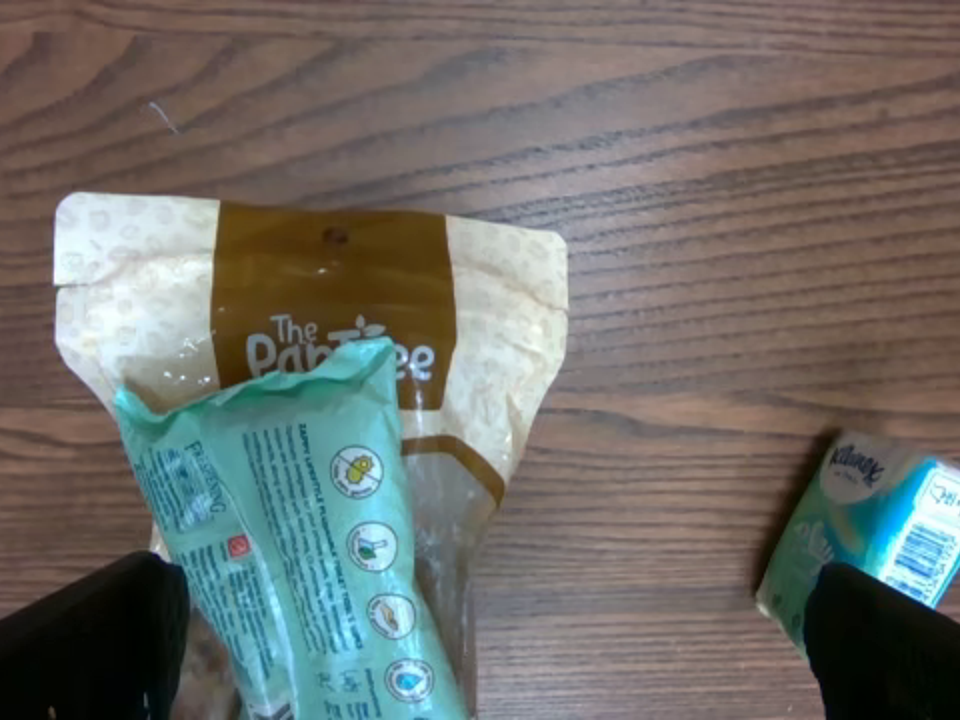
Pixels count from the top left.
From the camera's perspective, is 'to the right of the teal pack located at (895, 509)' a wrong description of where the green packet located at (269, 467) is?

yes

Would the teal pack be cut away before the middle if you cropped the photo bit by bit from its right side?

yes

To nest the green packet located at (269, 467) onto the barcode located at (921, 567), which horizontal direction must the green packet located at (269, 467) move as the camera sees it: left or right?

right

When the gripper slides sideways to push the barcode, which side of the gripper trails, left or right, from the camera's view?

left

